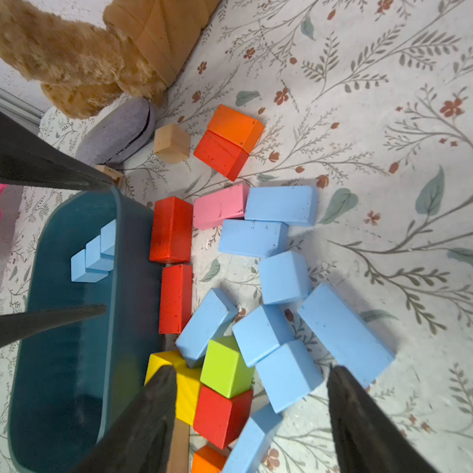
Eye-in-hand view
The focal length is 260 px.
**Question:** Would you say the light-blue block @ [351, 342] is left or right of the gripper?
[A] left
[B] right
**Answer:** B

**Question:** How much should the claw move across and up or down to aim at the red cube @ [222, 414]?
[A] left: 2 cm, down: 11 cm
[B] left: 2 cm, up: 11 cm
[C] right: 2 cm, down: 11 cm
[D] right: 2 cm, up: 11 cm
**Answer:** A

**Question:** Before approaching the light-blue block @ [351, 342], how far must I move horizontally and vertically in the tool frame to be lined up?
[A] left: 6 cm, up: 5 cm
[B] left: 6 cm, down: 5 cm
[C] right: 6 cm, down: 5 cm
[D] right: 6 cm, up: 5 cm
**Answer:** C

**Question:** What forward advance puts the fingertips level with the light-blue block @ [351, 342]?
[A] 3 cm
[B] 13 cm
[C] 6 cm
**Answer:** C

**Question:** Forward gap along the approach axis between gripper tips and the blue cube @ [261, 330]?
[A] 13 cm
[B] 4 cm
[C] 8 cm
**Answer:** C

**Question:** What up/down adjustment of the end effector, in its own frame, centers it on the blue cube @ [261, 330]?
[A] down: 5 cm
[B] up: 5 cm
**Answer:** A

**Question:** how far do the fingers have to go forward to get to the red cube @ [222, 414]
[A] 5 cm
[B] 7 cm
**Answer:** A

